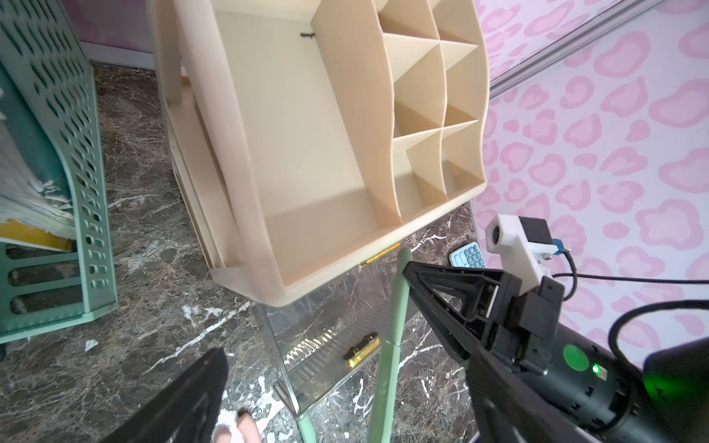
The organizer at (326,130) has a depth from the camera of 16 cm.
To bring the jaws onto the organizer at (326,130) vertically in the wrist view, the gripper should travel 6 cm up.
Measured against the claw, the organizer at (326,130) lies left.
